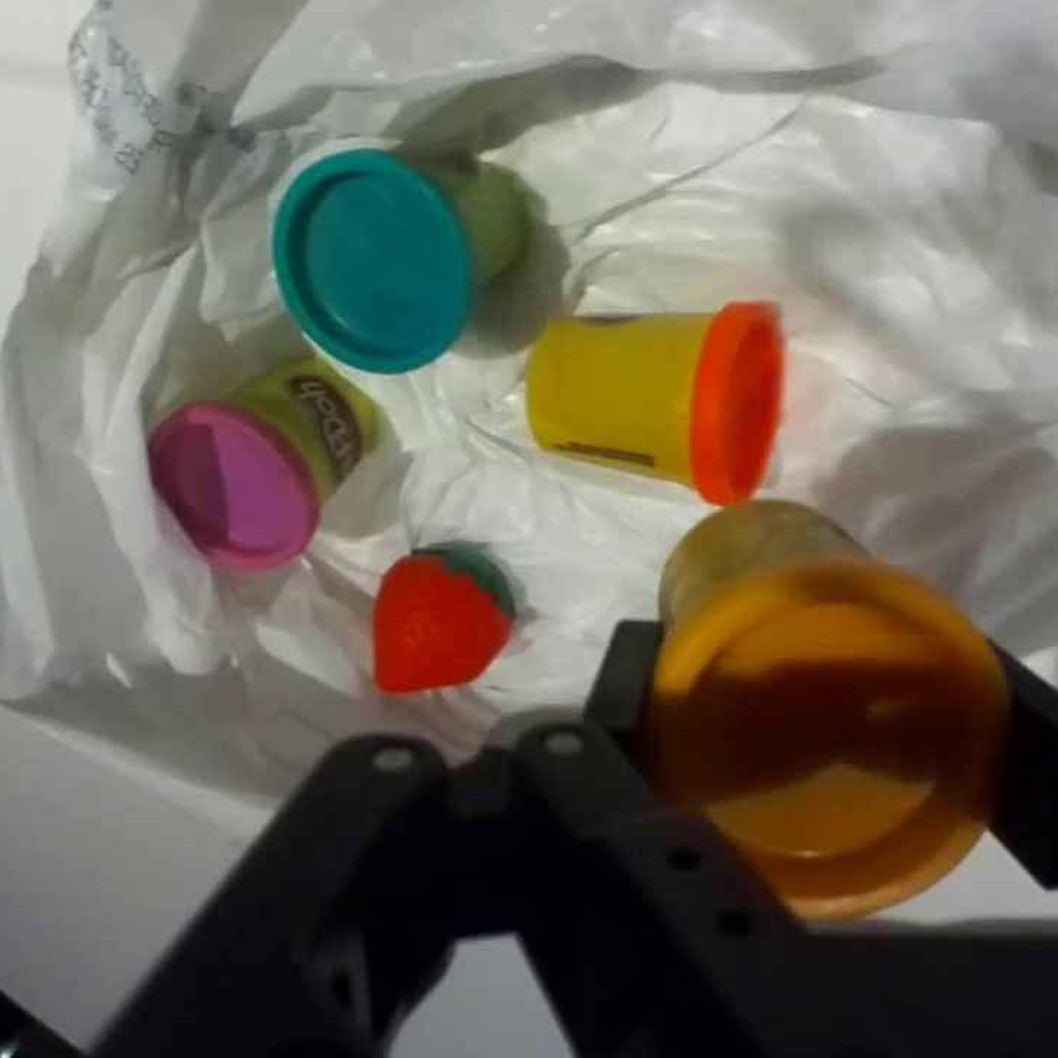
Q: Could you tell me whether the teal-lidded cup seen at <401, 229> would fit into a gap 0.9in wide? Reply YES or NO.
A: NO
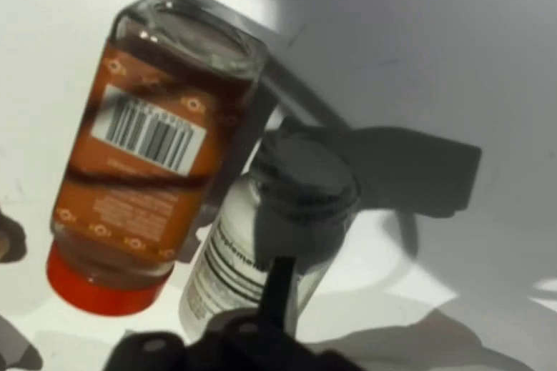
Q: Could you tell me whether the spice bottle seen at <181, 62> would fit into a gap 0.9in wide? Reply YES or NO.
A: NO
